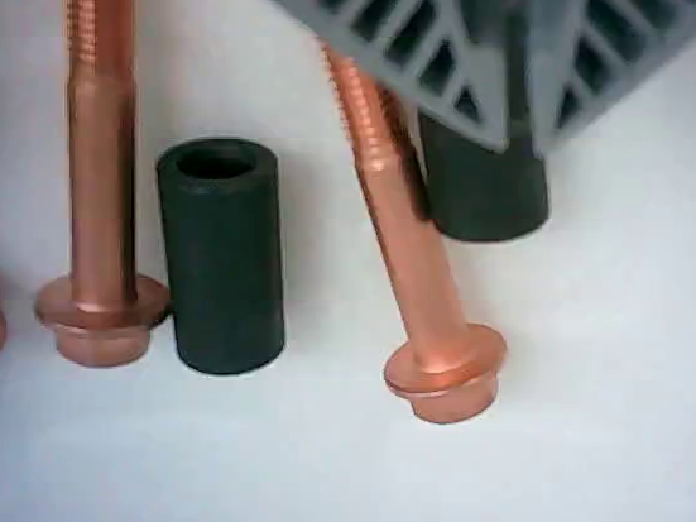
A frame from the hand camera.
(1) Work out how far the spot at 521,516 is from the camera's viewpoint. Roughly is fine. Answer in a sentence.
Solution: It's roughly 16 centimeters from the lens.
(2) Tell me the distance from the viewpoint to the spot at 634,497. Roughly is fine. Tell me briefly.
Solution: Somewhere near 16 centimeters.
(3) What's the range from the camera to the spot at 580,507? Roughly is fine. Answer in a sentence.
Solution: I'd estimate 16 centimeters.
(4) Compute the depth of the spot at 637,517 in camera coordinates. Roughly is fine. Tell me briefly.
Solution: Maybe 16 centimeters.
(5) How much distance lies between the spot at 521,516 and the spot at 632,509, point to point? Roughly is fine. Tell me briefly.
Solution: About 3 centimeters apart.
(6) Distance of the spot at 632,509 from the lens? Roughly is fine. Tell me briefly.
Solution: Close to 16 centimeters.
